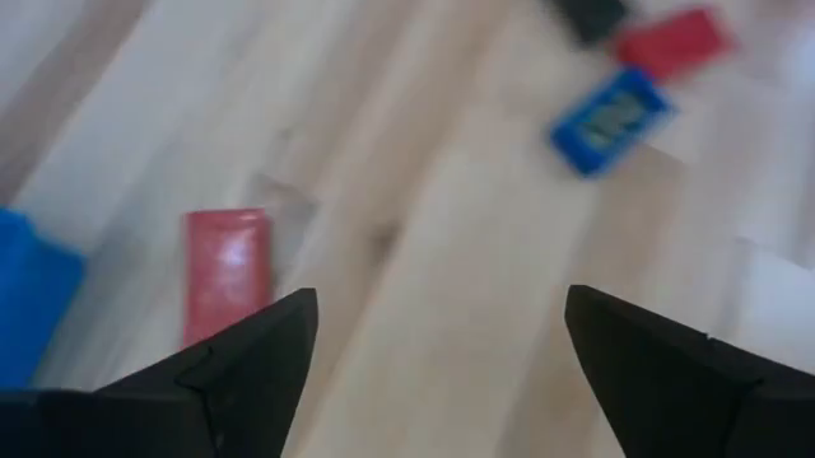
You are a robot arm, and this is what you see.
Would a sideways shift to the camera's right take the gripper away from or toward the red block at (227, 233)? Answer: away from
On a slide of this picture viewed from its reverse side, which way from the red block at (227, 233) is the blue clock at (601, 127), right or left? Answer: left
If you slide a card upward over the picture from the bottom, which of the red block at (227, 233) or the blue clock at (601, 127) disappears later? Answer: the blue clock
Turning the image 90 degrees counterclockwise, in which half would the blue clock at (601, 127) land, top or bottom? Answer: top
